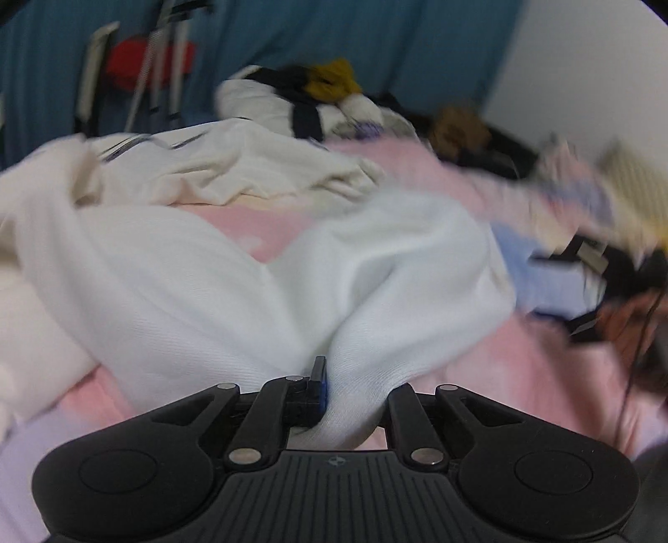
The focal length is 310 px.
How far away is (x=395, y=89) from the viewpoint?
1.448 m

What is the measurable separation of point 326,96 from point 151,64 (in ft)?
2.520

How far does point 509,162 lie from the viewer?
3.759 feet

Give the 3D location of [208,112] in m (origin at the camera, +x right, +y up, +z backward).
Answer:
(-0.605, 0.868, -1.259)

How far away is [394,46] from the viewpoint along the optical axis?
1.260 meters

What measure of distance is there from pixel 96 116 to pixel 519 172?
1.764m

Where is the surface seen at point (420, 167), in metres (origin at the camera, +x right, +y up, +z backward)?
(0.183, 0.259, -0.605)

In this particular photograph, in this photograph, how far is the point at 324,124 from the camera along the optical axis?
3.298ft

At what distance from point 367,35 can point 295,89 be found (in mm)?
598

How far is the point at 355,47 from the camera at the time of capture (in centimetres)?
123.5

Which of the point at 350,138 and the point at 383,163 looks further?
the point at 350,138

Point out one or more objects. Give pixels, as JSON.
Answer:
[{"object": "cream garment", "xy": [250, 166]}, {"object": "white garment", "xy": [259, 275]}]

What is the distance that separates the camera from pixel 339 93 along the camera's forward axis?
1.028 m

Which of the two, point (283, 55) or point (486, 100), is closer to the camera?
point (283, 55)

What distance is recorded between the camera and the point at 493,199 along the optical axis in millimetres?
683

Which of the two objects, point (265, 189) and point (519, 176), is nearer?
point (265, 189)

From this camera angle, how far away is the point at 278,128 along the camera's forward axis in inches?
37.05

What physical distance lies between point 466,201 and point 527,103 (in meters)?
1.568
